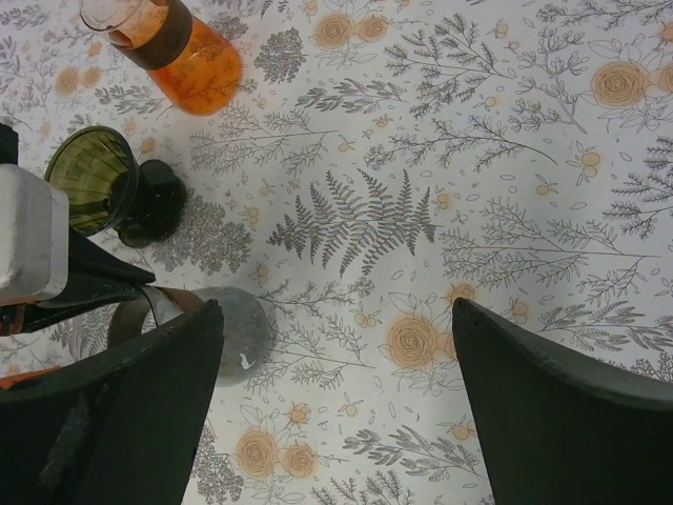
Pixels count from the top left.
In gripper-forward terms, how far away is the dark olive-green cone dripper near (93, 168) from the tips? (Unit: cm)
25.0 centimetres
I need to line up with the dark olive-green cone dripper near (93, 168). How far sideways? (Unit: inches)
left 9.6 inches
